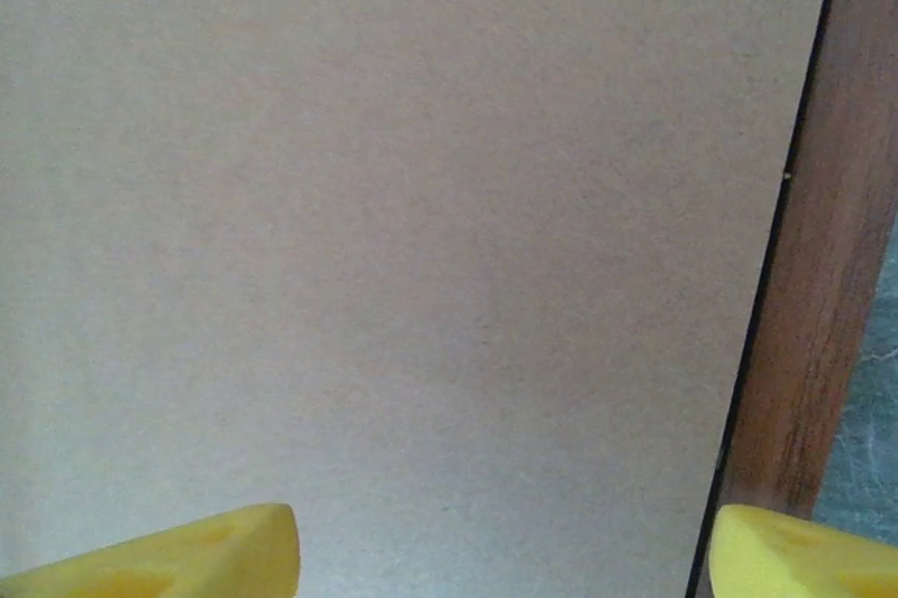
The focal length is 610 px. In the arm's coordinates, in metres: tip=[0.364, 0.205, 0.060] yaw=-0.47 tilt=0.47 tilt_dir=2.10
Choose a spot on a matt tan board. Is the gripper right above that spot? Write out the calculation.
Matt tan board: at (384, 229)
Where the gripper would land: (562, 458)
Gap right in the picture ≈ -0.039 m
Gap up in the picture ≈ 0.043 m
Picture right, in the arm's axes = (cos(yaw), sin(yaw)) = (cos(-0.47), sin(-0.47)) = (0.892, -0.453)
Picture up, in the arm's axes = (-sin(yaw), cos(yaw)) = (0.453, 0.892)
Move = gap right × picture right + gap up × picture up = -0.039 × (0.892, -0.453) + 0.043 × (0.453, 0.892) = (-0.015, 0.056) m
Goal = tip + move = (0.364, 0.205) + (-0.015, 0.056) = (0.349, 0.261) m
Distance to move = √((-0.015)² + 0.056²) = 0.058 m
Lined up (within 0.02 m)? 0.058 ≥ 0.02, so no
